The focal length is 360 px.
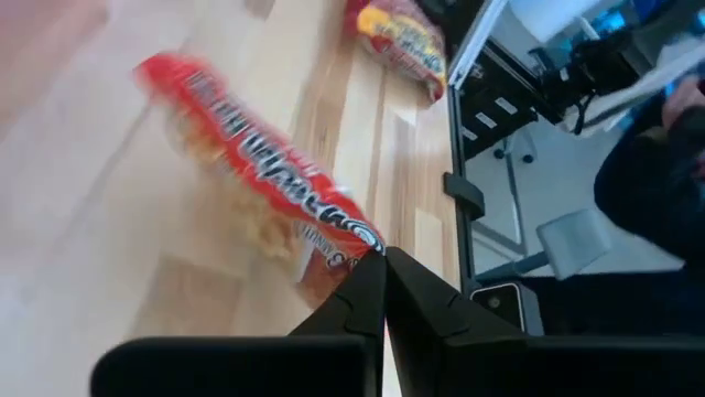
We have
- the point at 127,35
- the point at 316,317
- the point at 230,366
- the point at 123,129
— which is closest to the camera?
the point at 230,366

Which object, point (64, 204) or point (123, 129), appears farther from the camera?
point (123, 129)

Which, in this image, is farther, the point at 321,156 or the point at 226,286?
the point at 321,156

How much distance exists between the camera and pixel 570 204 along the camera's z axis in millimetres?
2745

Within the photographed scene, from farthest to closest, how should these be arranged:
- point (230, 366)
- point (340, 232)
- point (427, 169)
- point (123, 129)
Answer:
point (427, 169) > point (123, 129) > point (340, 232) > point (230, 366)

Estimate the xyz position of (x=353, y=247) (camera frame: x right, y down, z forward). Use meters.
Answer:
(-0.001, 0.014, 0.110)

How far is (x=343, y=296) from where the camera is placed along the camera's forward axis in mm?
73

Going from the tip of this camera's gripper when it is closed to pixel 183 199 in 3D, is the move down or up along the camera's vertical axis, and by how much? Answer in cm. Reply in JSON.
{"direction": "up", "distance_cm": 2.1}

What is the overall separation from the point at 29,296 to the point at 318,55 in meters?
0.281

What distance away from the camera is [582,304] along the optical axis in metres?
0.657

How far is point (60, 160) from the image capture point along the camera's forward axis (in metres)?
0.180

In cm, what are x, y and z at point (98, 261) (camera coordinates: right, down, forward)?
(-12.4, 2.9, 17.1)

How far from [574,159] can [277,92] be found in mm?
3614

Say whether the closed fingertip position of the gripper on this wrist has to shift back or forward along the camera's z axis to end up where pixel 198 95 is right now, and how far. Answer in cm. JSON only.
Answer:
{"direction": "forward", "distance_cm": 2.6}

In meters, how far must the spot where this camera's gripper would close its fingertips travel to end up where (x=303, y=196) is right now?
0.035

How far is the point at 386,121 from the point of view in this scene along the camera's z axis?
0.357m

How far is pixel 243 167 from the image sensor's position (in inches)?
4.82

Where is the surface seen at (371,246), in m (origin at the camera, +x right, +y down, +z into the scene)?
(0.005, 0.013, 0.108)

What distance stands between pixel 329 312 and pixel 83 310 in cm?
15.5

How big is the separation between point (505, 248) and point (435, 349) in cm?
209.6

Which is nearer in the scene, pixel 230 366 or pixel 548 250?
pixel 230 366

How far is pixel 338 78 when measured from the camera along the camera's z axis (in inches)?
13.50

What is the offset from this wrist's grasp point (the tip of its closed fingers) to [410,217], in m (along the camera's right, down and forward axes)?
(0.039, -0.005, 0.207)

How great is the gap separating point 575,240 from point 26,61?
77.5 cm

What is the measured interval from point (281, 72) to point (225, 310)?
0.656ft

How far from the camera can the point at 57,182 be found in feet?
0.576

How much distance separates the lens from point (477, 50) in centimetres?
47.5
